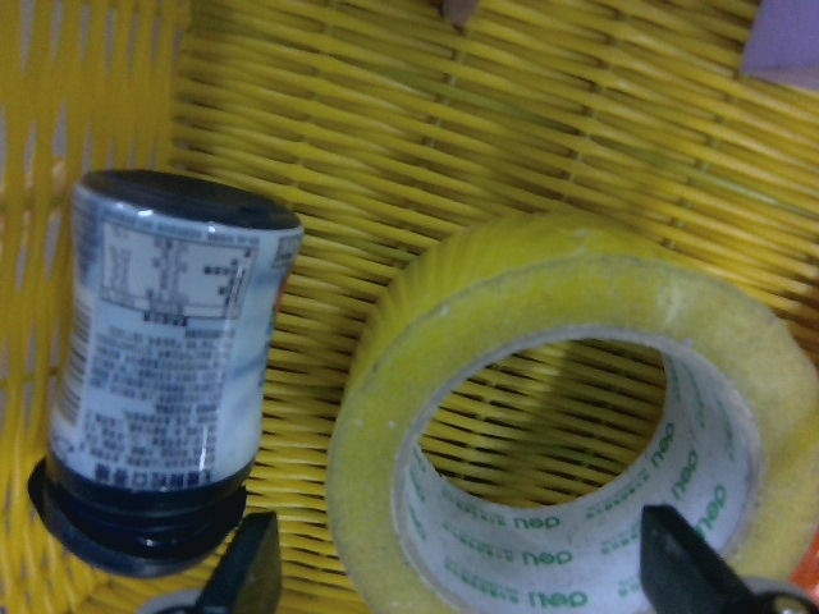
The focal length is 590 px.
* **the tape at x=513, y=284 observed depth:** 114 millimetres.
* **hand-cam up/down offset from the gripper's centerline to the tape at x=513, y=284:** Up by 67 millimetres.
